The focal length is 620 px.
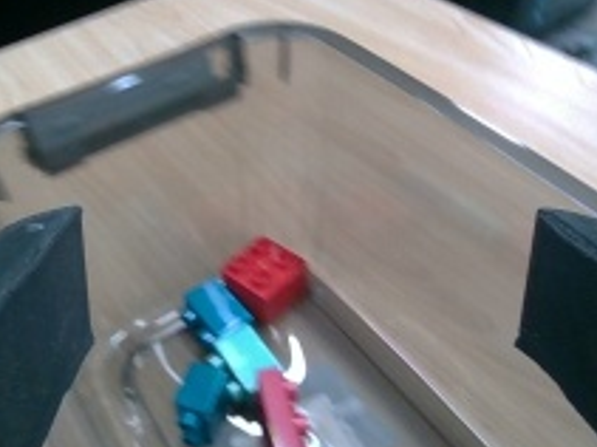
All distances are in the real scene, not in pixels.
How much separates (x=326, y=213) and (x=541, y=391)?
0.126 meters

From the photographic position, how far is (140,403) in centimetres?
27.7

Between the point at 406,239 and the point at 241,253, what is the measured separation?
0.088 meters

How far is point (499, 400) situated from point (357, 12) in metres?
0.362

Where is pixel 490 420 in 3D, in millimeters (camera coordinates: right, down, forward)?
(83, 85, 275)

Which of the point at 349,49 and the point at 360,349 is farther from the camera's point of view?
the point at 360,349

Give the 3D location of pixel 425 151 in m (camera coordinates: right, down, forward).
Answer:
(0.048, -0.027, 0.236)

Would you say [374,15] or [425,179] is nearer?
[425,179]

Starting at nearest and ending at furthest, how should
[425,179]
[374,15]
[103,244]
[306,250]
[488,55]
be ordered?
[425,179]
[103,244]
[306,250]
[488,55]
[374,15]

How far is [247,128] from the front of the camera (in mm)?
281

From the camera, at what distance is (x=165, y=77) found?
0.800ft

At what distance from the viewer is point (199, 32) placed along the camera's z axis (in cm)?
50.5

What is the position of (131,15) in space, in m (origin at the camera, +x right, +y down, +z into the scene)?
(-0.146, -0.182, 0.524)

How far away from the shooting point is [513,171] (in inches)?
8.23

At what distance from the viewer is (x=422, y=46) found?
0.495 m

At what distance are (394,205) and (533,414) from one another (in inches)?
4.39

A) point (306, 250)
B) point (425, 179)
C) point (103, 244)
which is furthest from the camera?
point (306, 250)

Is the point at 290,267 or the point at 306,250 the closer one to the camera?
the point at 290,267

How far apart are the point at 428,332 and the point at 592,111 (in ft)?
0.793

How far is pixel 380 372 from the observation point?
0.950 feet

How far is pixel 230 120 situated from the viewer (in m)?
0.274

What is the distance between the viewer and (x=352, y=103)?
0.842ft

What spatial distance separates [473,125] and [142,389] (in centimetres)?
18.4
